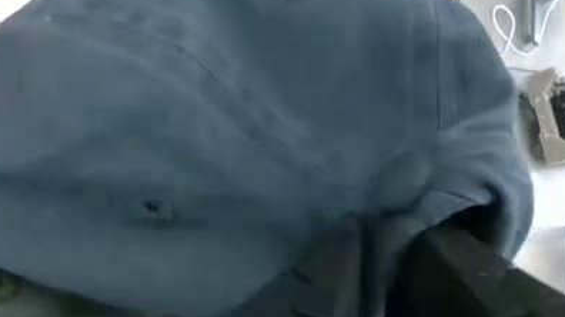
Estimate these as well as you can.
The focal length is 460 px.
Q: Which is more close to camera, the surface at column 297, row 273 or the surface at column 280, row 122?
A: the surface at column 297, row 273
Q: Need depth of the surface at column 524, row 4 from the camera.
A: 2507 mm
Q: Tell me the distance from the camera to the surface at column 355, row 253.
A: 81 mm
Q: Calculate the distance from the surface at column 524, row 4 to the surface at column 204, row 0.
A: 2904 mm
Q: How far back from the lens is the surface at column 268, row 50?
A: 118 mm
